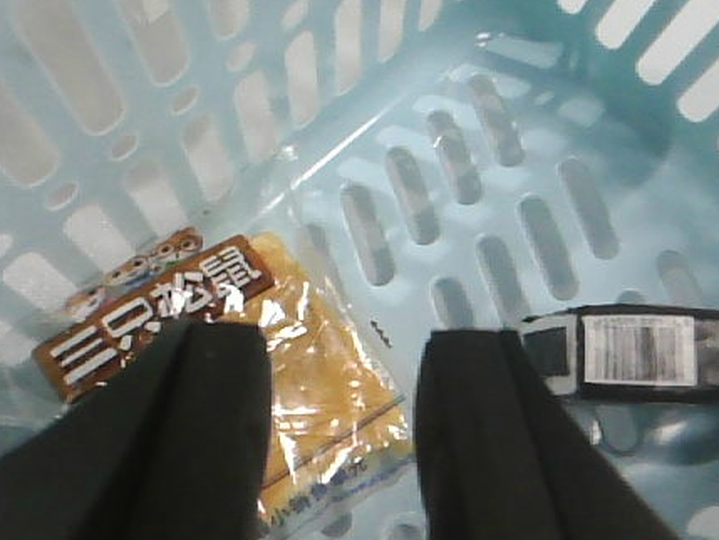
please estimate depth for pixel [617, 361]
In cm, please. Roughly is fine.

23 centimetres

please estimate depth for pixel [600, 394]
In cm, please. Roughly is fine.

23 centimetres

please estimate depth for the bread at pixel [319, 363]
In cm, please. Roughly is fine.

23 centimetres

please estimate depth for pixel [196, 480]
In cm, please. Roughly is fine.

8 centimetres

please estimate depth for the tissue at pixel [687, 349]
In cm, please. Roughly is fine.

23 centimetres

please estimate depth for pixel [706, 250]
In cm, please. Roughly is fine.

29 centimetres

